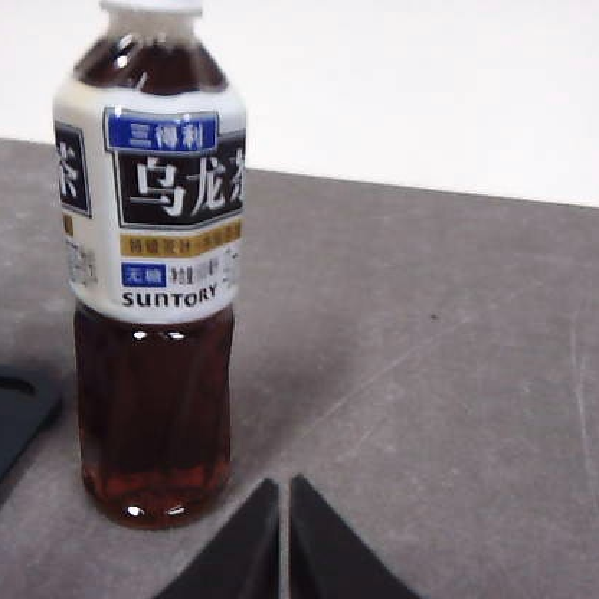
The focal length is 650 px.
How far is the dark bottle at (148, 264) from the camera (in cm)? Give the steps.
Real span ≈ 5.4 cm
Endpoints: (69, 264), (236, 264)
Apparent span = 236 - 69 = 167 px
Distance from the camera = focal length * real span / apparent span = 650 * 5.4 / 167 = 21.0 cm
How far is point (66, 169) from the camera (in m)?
0.19
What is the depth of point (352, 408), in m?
0.35
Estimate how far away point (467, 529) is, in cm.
28.5
